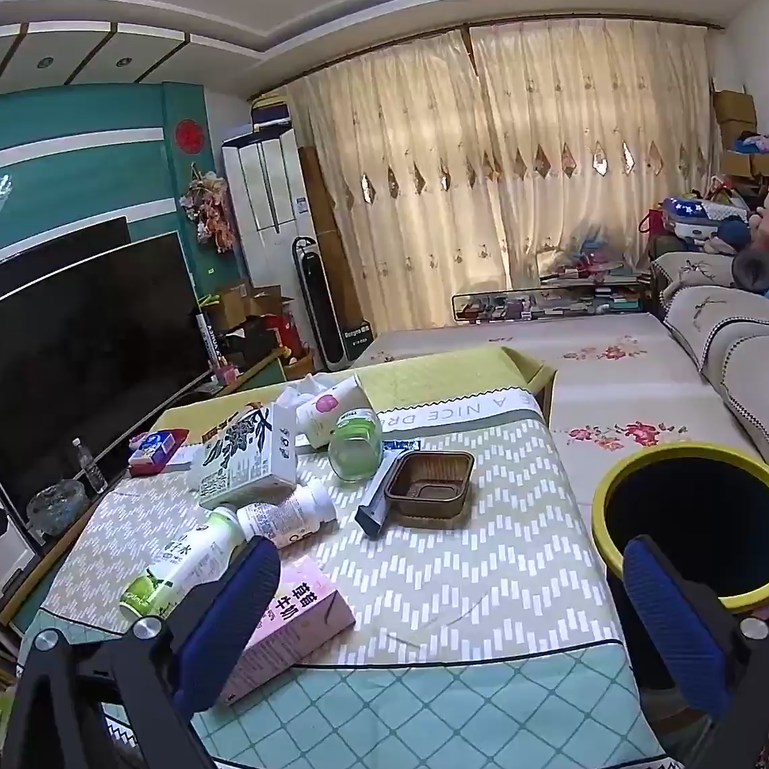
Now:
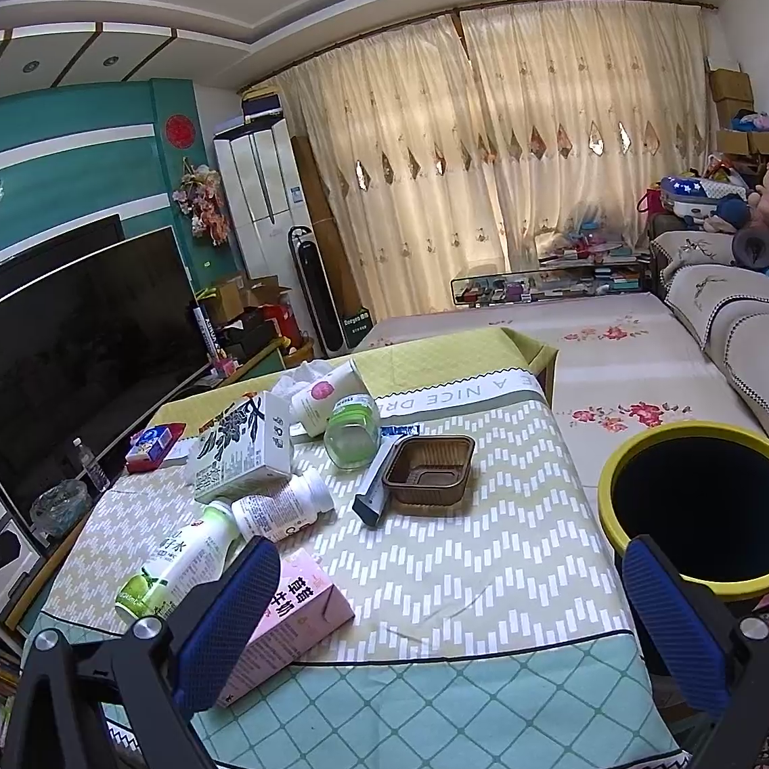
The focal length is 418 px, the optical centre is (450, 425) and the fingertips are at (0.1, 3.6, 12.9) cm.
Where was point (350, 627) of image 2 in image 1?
[350, 632]
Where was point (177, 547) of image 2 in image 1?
[182, 551]
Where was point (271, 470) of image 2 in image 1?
[277, 479]
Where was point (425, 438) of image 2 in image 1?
[426, 453]
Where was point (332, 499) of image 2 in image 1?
[334, 509]
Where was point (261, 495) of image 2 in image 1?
[266, 503]
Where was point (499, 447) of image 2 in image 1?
[498, 463]
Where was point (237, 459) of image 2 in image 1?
[244, 467]
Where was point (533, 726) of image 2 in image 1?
[525, 728]
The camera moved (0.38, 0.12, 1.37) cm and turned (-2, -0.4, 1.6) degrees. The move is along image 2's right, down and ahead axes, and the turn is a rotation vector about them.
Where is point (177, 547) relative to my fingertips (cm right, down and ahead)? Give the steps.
In image 1: (182, 551)
Lens distortion: too large to triangulate
Depth ≈ 26.8 cm
Right of the camera ≈ -21.7 cm
Down from the camera ≈ 9.7 cm
Offset = (right, down, depth) - fingertips = (-21.7, 9.7, 26.8) - (0.1, 3.6, 12.9) = (-21.8, 6.1, 13.9) cm
Between the fingers? no
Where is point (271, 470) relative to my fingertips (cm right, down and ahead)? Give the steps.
In image 1: (277, 479)
Lens distortion: too large to triangulate
Depth ≈ 30.7 cm
Right of the camera ≈ -14.2 cm
Down from the camera ≈ 3.6 cm
Offset = (right, down, depth) - fingertips = (-14.2, 3.6, 30.7) - (0.1, 3.6, 12.9) = (-14.3, 0.0, 17.8) cm
Between the fingers? no
